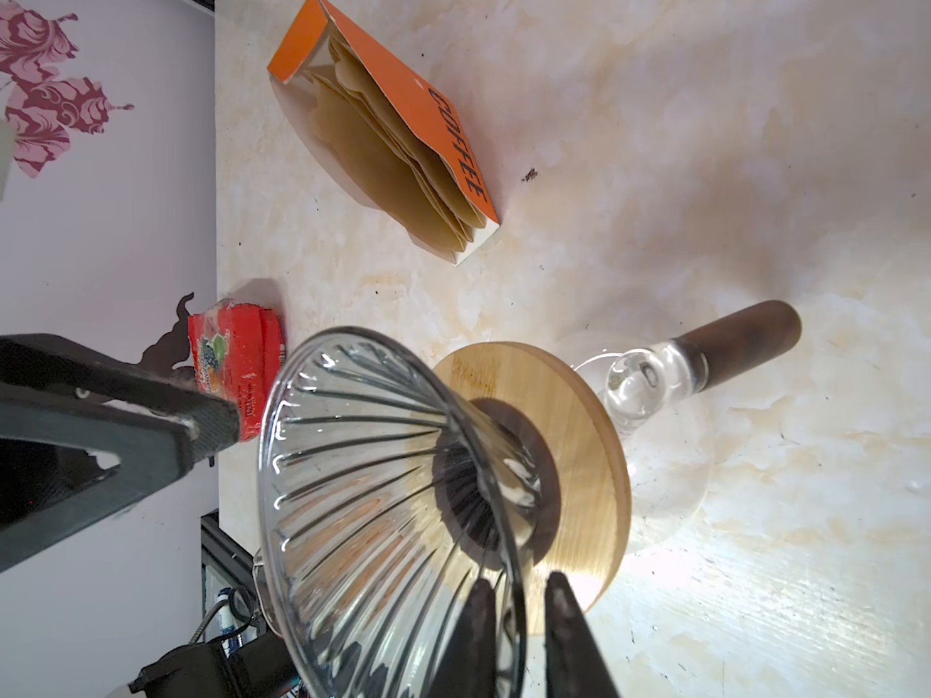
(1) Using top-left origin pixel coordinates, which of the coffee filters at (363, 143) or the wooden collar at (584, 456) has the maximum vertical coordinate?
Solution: the wooden collar
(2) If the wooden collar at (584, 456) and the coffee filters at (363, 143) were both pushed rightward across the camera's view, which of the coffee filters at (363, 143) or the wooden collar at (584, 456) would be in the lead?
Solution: the wooden collar
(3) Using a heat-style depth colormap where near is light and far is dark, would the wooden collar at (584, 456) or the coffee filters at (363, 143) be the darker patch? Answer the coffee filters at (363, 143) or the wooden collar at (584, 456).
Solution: the coffee filters
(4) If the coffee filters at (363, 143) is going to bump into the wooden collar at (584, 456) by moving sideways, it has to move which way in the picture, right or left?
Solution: right
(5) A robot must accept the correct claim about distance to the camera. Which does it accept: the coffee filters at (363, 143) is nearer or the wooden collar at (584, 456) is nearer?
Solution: the wooden collar is nearer
